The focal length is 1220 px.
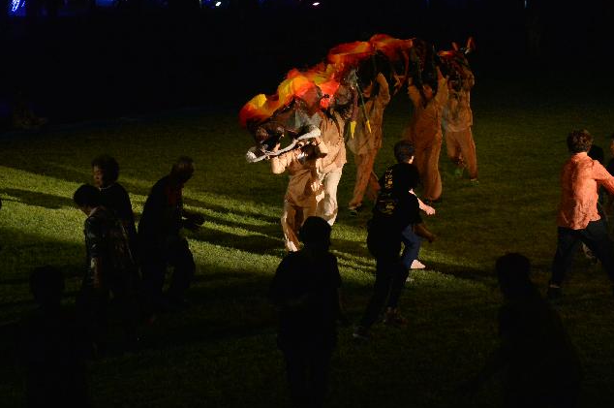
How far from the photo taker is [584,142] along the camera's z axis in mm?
11243

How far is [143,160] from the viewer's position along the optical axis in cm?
2213

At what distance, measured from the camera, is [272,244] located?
15.0 metres

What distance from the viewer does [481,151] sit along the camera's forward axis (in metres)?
23.2

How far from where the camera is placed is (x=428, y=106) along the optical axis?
17.9 metres

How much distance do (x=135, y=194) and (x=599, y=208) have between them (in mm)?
8582

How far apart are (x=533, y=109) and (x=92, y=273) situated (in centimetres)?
2278

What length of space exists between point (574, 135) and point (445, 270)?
2818mm

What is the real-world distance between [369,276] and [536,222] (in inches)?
160

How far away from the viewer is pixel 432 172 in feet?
57.9

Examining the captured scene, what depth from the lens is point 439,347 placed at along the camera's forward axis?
1017cm

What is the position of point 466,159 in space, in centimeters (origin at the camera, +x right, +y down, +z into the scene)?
(251, -70, 1932)

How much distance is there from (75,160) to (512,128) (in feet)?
32.4

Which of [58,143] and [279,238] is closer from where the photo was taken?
[279,238]

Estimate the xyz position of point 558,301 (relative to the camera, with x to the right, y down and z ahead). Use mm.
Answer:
(2417, 941, 11808)

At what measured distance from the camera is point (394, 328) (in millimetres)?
10752

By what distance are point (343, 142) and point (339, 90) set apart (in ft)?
2.45

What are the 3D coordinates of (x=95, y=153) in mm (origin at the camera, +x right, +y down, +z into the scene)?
(-3956, -942, 22709)

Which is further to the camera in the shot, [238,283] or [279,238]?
[279,238]

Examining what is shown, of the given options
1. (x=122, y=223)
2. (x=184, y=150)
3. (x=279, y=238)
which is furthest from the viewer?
(x=184, y=150)

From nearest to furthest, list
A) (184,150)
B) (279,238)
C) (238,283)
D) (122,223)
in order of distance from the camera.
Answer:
1. (122,223)
2. (238,283)
3. (279,238)
4. (184,150)

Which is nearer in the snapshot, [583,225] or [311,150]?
[583,225]

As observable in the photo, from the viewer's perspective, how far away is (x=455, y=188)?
1908 cm
